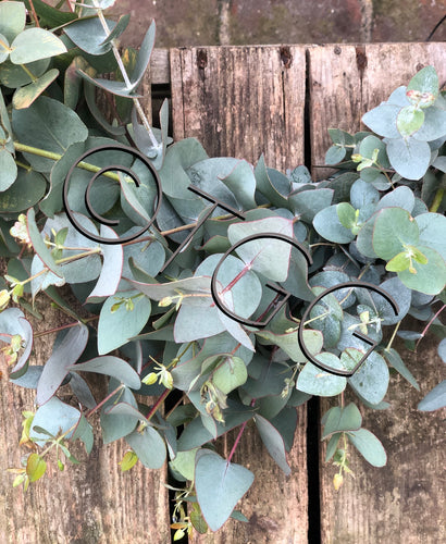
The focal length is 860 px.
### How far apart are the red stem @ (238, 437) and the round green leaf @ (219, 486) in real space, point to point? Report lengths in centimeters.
4.6 centimeters

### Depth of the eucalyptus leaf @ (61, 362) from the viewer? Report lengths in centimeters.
60.0 centimeters

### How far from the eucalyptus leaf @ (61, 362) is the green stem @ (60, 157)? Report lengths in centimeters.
14.2 centimeters

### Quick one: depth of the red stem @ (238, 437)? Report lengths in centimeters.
62.9 centimeters

